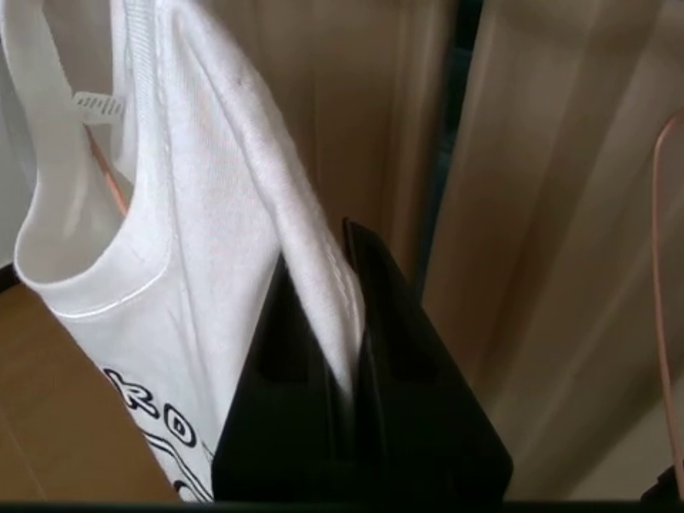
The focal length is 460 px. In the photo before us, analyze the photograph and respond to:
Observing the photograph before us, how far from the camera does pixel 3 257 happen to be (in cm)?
150.1

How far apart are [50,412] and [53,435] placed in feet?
0.260

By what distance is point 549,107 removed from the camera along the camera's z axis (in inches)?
24.00

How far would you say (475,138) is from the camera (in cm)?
63.9

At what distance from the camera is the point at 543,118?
62.5cm

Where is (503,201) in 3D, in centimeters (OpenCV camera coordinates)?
(24.5, -8.4, 72.7)

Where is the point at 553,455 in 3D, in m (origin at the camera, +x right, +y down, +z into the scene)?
(0.435, 0.411, 0.986)

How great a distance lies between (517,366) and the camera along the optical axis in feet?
2.955

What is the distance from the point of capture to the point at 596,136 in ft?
1.790

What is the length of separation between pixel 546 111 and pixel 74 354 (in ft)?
4.902

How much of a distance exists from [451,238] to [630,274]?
25.1cm

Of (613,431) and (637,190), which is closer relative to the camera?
(637,190)

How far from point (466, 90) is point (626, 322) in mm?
406

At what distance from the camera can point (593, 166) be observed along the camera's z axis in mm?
550

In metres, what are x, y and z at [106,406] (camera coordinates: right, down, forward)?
(-0.712, 0.455, 1.314)

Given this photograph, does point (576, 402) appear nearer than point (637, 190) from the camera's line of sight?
No

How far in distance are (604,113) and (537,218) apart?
0.239 meters

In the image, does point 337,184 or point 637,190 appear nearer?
point 637,190

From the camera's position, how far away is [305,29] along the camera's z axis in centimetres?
71.1

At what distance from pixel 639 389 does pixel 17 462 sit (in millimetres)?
1462

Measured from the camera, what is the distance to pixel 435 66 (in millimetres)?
630
